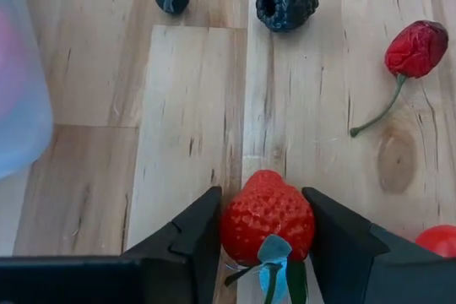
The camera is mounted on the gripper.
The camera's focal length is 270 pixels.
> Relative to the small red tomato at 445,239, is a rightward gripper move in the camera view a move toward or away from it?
Toward.
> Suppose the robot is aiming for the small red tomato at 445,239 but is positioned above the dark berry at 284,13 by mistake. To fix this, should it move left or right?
Right.
